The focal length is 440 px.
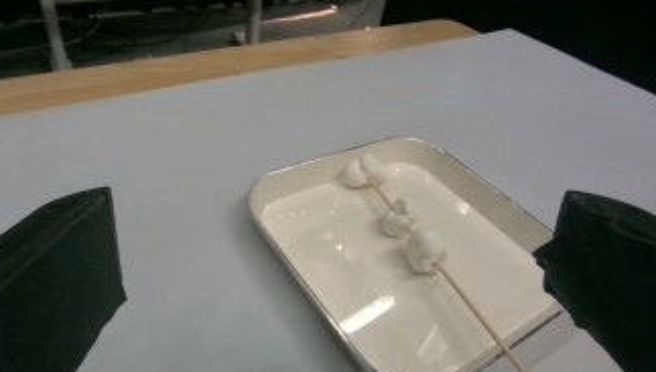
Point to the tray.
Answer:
(307, 273)

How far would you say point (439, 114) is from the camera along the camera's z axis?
0.392 meters

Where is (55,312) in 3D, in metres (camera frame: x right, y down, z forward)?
(-0.042, 0.020, 0.065)

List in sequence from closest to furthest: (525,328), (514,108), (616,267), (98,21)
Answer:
(616,267) → (525,328) → (514,108) → (98,21)

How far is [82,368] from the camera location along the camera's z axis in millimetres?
175

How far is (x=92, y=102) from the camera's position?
0.324 meters

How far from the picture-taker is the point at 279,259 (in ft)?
0.785

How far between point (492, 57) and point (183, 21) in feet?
5.846

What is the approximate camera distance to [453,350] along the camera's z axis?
0.212 metres

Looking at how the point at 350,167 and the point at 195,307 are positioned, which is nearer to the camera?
the point at 195,307

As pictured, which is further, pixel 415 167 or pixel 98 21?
pixel 98 21

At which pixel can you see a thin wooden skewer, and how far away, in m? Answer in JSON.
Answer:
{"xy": [478, 316], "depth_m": 0.211}

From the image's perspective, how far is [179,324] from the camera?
19.9 centimetres

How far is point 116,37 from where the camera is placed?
1.738 m

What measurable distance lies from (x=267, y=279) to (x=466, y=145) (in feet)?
0.685

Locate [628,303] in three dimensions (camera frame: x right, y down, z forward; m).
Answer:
(0.047, 0.019, 0.073)

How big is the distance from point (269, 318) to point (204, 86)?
22.9cm

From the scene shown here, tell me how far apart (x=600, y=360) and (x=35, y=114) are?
378 millimetres

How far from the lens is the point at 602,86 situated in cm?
49.4
